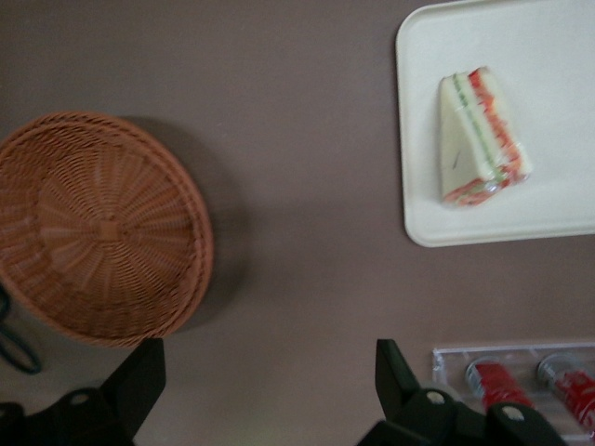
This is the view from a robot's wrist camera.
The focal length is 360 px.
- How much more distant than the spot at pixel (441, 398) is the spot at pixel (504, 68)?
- 11.4 inches
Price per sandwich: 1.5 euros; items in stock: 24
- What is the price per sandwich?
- 1.5 euros
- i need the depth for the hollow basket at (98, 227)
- 18.3 inches
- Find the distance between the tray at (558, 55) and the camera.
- 15.1 inches
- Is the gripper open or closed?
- The gripper is open.
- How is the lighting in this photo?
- Dim, with soft shadows
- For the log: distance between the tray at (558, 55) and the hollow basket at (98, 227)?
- 22.6 inches
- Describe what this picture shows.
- A robot gripper is above a greyish surface with a round woven basket, a wrapped sandwich on a white tray, and two red cans in a clear container.
